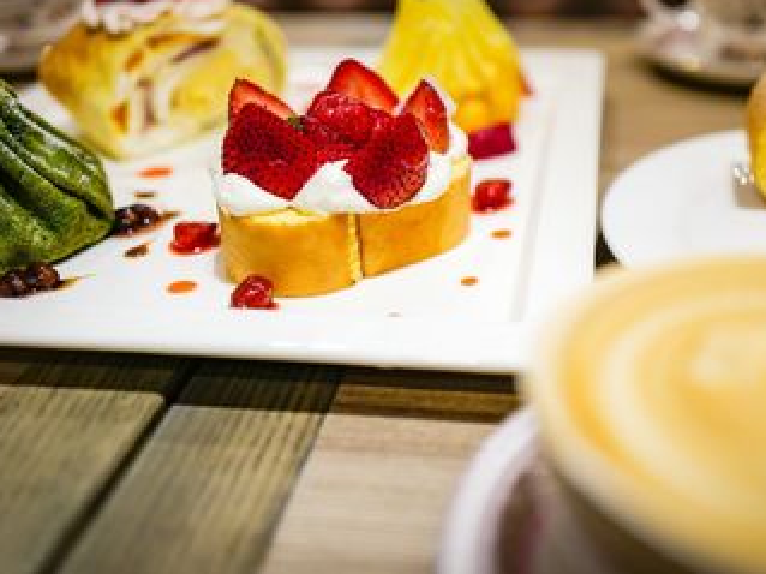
the strawberry tart measured width: 3 inches.
the strawberry tart camera distance: 19 inches.
